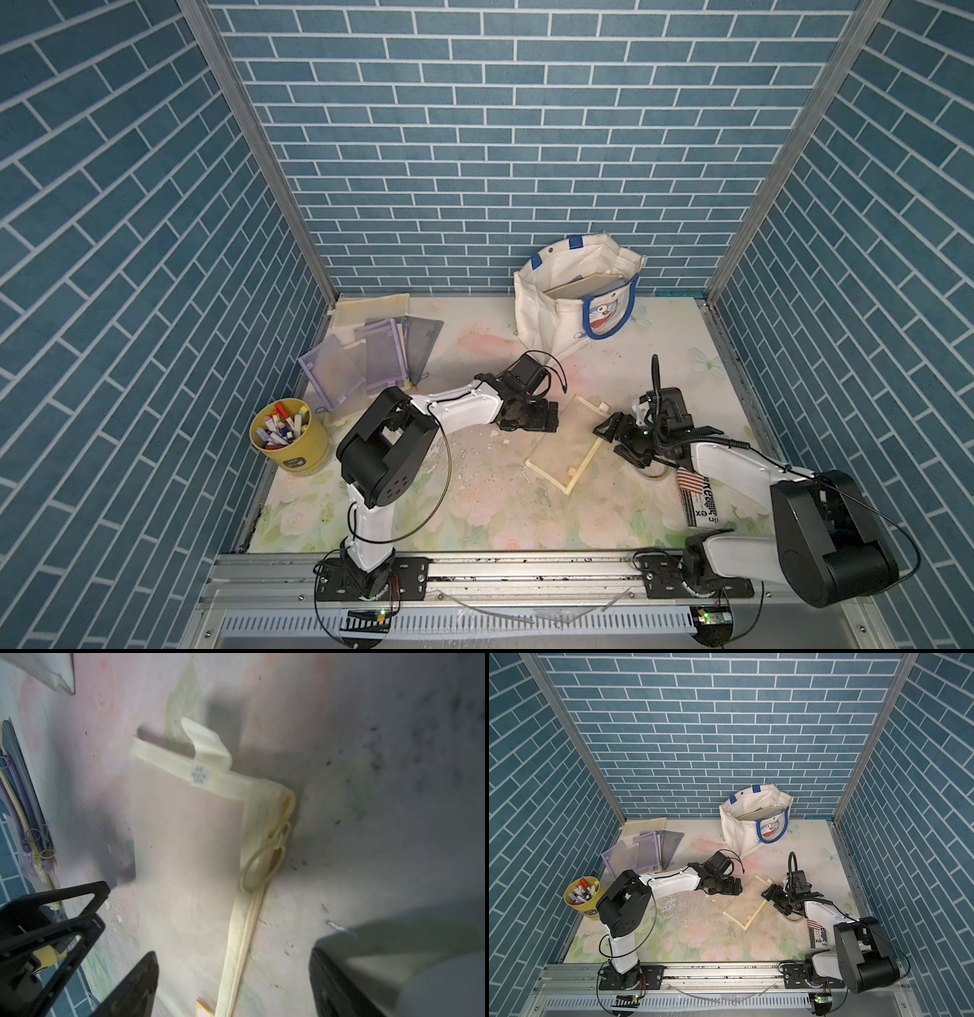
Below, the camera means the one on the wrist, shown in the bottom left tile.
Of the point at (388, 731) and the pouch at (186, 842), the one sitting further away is the pouch at (186, 842).
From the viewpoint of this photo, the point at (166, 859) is 15 centimetres away.
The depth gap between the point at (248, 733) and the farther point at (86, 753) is 10 centimetres.
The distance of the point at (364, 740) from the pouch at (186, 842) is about 10 centimetres.
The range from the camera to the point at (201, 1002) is 17 centimetres.
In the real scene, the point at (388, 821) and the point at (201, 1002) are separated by 19 centimetres, point to point.
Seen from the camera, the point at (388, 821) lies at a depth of 7 centimetres.
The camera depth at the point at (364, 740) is 7 centimetres.
